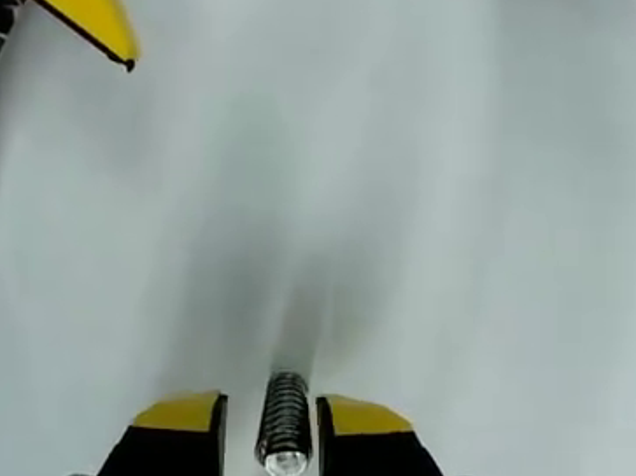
What's the range from the camera to the spot at pixel column 503, row 420? 0.151 metres.
How much distance separates the camera from the spot at pixel column 102, row 443? 0.134 metres.
Camera distance of the spot at pixel column 34, row 424? 0.130 metres.
Please report the distance between the lens and the spot at pixel column 361, row 221. 0.151 metres.
